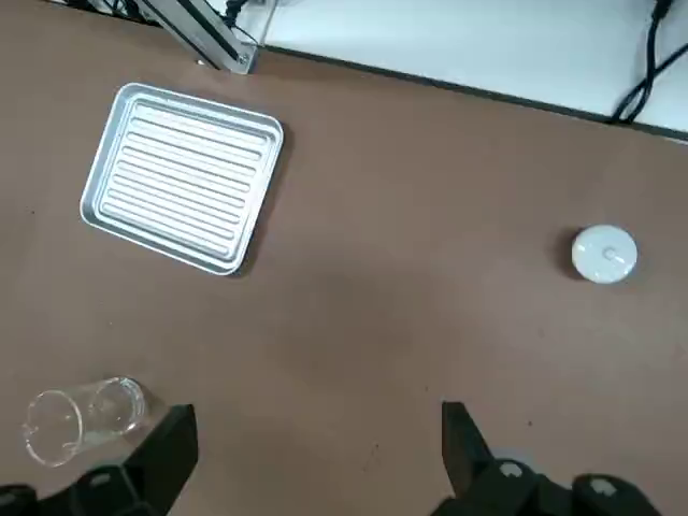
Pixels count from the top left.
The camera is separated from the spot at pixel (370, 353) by 449 mm.
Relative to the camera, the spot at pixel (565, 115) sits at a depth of 422 mm.
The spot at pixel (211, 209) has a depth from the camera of 512 mm.
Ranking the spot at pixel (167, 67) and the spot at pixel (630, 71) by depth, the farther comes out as the spot at pixel (167, 67).
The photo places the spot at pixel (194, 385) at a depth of 502 mm.
